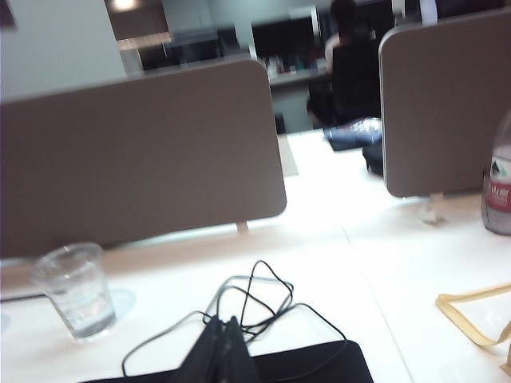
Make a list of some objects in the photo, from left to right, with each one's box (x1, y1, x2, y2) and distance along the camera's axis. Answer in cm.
gray desk divider: [1, 61, 286, 257], 69.3 cm
clear plastic cup: [31, 243, 116, 339], 48.7 cm
black mouse pad: [84, 341, 374, 383], 42.6 cm
black monitor: [138, 44, 180, 70], 375.4 cm
black monitor: [180, 38, 220, 63], 390.9 cm
black monitor: [217, 26, 240, 57], 404.0 cm
black monitor: [252, 18, 315, 57], 378.7 cm
black office chair: [331, 40, 381, 124], 312.4 cm
gray desk divider: [380, 9, 511, 196], 64.7 cm
beige strap: [436, 283, 511, 376], 48.3 cm

